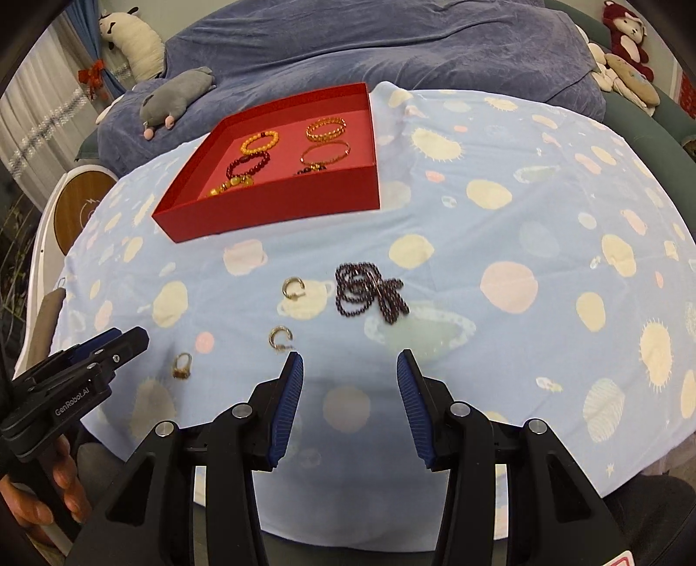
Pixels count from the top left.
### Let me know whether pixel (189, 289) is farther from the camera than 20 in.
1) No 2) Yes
1

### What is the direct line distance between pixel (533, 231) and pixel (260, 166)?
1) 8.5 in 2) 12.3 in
2

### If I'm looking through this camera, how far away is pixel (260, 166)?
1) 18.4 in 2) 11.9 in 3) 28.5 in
2

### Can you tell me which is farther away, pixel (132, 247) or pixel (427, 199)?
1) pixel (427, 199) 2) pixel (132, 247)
2

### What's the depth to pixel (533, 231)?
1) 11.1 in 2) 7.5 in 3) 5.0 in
2

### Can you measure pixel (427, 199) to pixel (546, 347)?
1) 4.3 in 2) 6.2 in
2

